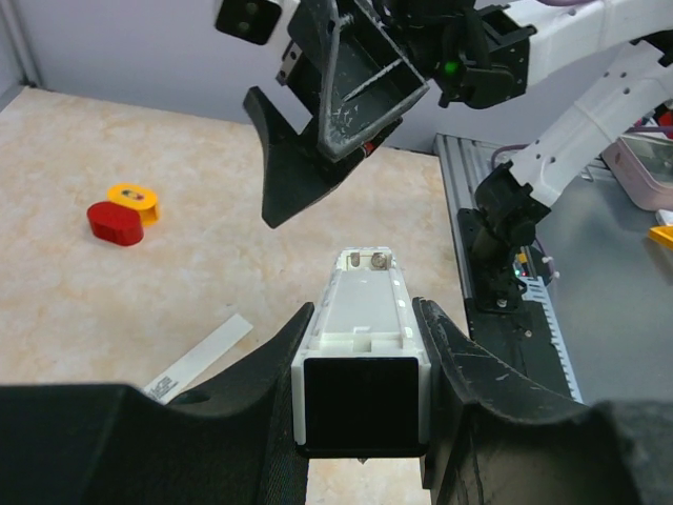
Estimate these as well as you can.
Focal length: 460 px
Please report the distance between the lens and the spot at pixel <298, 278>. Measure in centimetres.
~59.8 centimetres

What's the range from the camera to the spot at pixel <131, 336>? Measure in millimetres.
~512 millimetres

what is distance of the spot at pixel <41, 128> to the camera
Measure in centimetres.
~71.8 centimetres

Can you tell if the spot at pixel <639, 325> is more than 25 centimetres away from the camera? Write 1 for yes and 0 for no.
1

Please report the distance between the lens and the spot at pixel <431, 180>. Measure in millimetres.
~778 millimetres

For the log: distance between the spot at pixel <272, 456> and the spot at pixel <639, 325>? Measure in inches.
~28.0 inches

